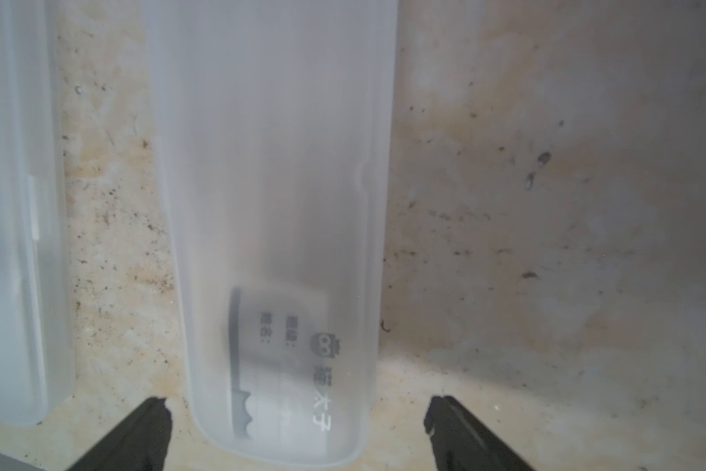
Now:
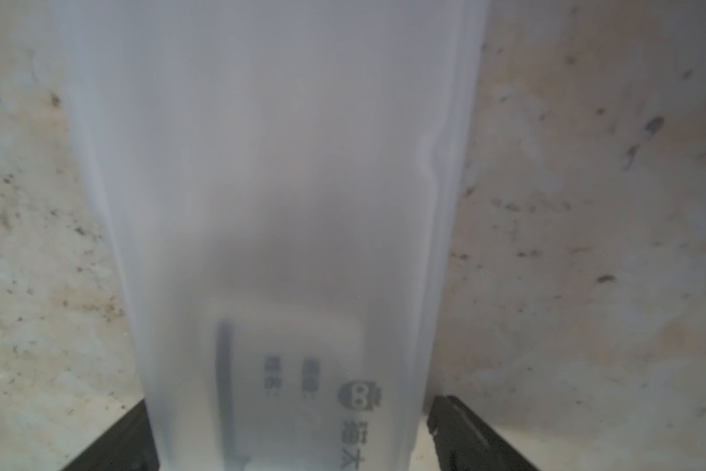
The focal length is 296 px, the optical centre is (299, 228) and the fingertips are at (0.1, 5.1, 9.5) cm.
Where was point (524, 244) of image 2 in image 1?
[458, 245]
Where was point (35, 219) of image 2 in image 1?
[124, 218]
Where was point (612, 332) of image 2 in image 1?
[542, 321]
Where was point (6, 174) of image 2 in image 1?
[111, 189]
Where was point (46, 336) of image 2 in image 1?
[121, 301]
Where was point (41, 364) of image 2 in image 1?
[115, 322]
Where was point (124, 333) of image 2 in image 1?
[171, 301]
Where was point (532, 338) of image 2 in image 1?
[475, 322]
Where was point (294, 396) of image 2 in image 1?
[280, 344]
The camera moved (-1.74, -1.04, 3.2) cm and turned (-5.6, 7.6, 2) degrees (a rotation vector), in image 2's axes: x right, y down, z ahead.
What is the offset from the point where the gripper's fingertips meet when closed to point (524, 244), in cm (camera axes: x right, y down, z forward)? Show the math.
In image 1: (458, 245)
Lens distortion: small
Corrected for the turn = (458, 245) rotated by (5.6, -7.6, -2) degrees = (410, 211)
Disparity in x = 410 − 524 = -114 px
Pixels from centre = 410 − 299 = 111 px
Depth = (focal length × move right − pixels from centre × move ahead) / disparity = (296 × (-1.74) − 111 × 3.2) / (-114) = (-515.04 − 355.2) / (-114) = -870.24 / (-114) = 7.6 cm
Right of the camera = (x − centre x) × depth / focal length = (524 − 299) × 7.6 / 296 = 5.8 cm
Down from the camera = (y − centre y) × depth / focal length = (244 − 228) × 7.6 / 296 = 0.4 cm
Offset = (right, down, depth) − fingertips = (5.8, 0.4, 7.6) − (0.1, 5.1, 9.5) = (5.7, -4.7, -1.9) cm
Between the fingers? no
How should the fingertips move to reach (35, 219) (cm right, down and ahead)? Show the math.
In image 1: (124, 218)
Lens distortion: small
Corrected for the turn = (124, 218) rotated by (5.6, -7.6, -2) degrees = (64, 194)
Disparity in x = 64 − 35 = 29 px
Pixels from centre = 64 − 299 = -235 px
Depth = (focal length × move right − pixels from centre × move ahead) / disparity = (296 × (-1.74) − (-235) × 3.2) / 29 = (-515.04 − (-752)) / 29 = 236.96 / 29 = 8.2 cm
Right of the camera = (x − centre x) × depth / focal length = (35 − 299) × 8.2 / 296 = -7.3 cm
Down from the camera = (y − centre y) × depth / focal length = (219 − 228) × 8.2 / 296 = -0.2 cm
Offset = (right, down, depth) − fingertips = (-7.3, -0.2, 8.2) − (0.1, 5.1, 9.5) = (-7.4, -5.3, -1.3) cm
Between the fingers? no
